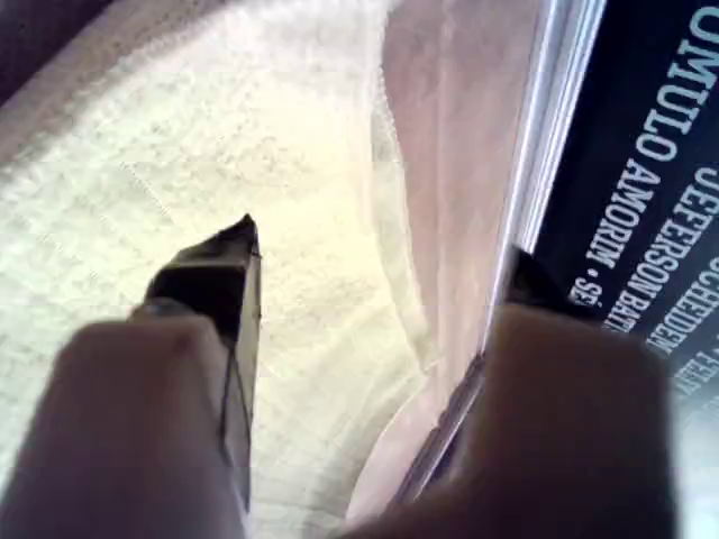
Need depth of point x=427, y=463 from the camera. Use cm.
about 65.0 cm
